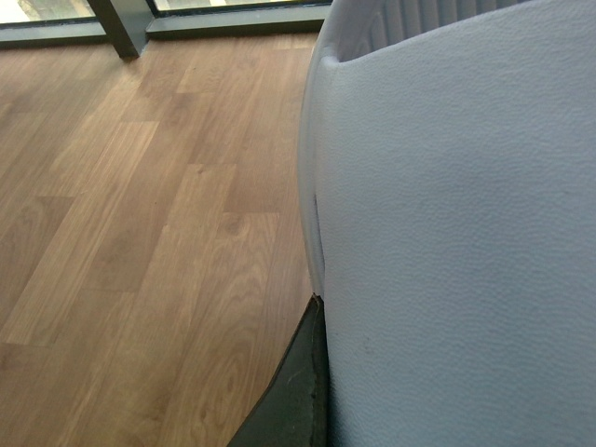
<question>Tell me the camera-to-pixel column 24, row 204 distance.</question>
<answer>Approx. 79.2 cm</answer>
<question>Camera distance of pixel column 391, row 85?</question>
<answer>Approx. 6.8 cm</answer>
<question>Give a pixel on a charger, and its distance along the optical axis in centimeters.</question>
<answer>I can't answer that: there isn't a charger in the photo.</answer>
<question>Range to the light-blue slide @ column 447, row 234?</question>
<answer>Approx. 6.2 cm</answer>
